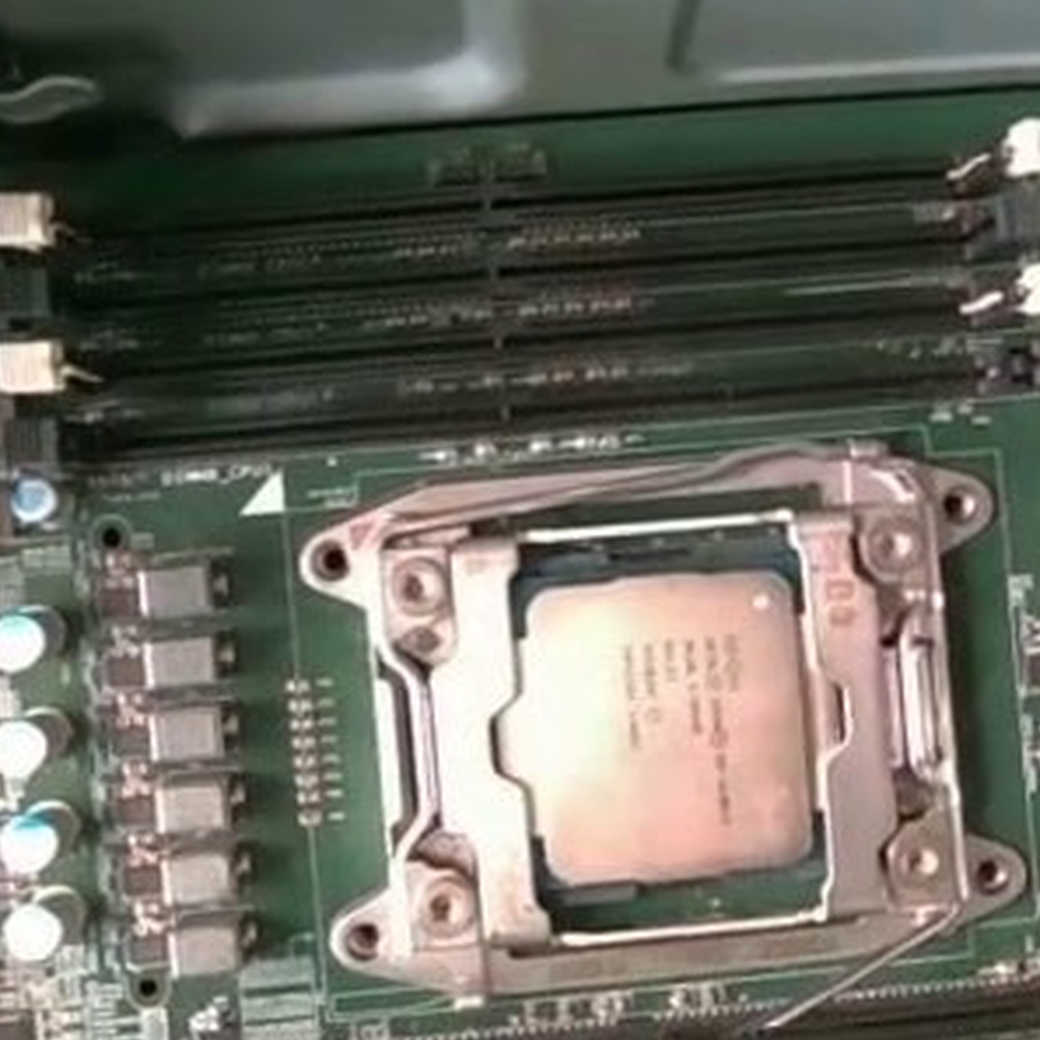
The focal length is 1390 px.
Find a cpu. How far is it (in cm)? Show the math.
Position in the image: (677, 716)
Opposite edges: (642, 577), (663, 885)
Size in pixels = √((663 - 642)² + (885 - 577)²) = 309 px
True size ≈ 4.4 cm
Depth = focal length · true size / size in pixels = 1390 · 4.4 / 309 = 19.8 cm
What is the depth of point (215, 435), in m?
0.203
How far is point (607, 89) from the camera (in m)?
0.201
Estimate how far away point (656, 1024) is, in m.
0.202
